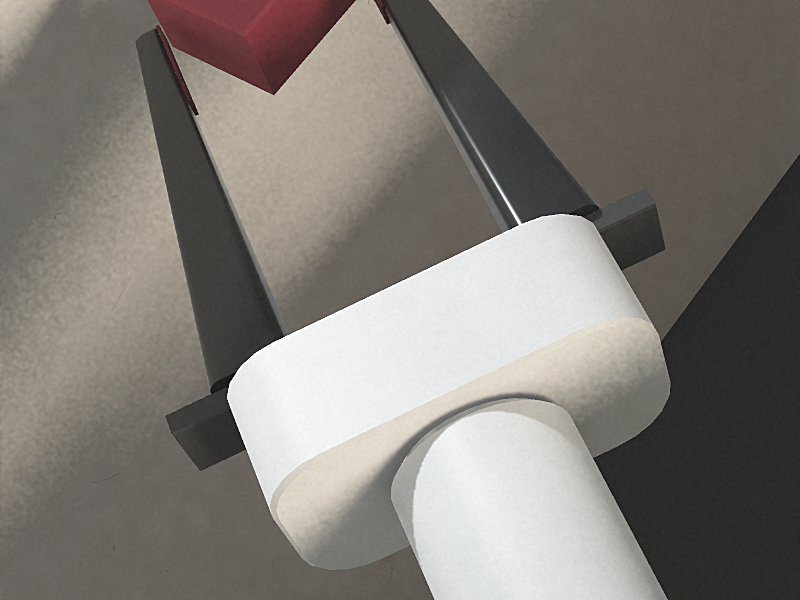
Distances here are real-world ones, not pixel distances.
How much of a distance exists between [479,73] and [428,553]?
0.420 feet

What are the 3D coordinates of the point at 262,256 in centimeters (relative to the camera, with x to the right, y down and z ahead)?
(-5.7, -1.8, 72.7)

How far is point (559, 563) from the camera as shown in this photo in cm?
34.3

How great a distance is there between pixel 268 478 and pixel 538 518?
0.059 metres

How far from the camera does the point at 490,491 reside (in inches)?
13.97

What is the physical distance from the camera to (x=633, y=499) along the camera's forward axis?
1496 millimetres

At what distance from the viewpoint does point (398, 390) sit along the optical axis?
0.367m

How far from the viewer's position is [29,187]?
547 millimetres

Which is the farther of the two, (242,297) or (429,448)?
(242,297)

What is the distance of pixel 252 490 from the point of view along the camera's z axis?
86.5 centimetres

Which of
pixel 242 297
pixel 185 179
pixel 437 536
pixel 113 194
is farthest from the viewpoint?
pixel 113 194

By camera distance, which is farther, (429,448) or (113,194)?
(113,194)

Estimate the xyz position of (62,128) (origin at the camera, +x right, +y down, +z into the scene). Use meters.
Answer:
(-0.105, -0.053, 0.546)

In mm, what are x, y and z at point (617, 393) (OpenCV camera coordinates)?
(48, 21, 387)

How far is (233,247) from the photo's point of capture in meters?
0.419

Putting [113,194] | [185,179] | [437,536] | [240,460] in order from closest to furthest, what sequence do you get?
[437,536] → [185,179] → [113,194] → [240,460]

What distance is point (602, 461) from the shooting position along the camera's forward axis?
151.5cm

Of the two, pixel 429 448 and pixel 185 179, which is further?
pixel 185 179

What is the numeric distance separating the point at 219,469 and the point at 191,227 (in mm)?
398

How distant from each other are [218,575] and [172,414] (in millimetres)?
503

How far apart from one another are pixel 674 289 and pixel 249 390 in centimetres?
115.6

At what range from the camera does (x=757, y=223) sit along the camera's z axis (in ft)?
5.380

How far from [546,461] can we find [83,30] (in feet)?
0.782
